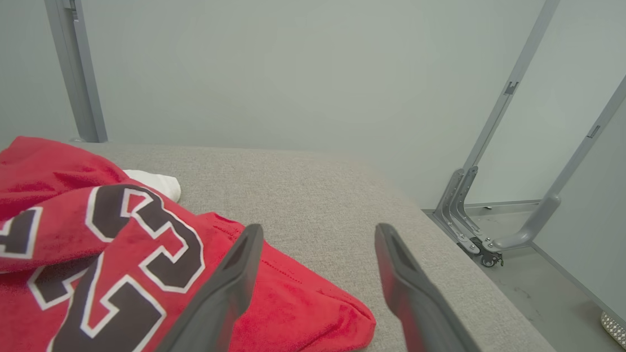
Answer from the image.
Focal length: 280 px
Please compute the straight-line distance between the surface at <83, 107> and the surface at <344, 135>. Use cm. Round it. 58 cm
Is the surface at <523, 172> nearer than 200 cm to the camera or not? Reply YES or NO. YES
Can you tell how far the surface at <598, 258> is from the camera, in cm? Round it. 62 cm
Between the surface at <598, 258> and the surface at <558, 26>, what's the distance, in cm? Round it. 59 cm
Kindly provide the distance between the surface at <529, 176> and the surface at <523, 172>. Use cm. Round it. 5 cm
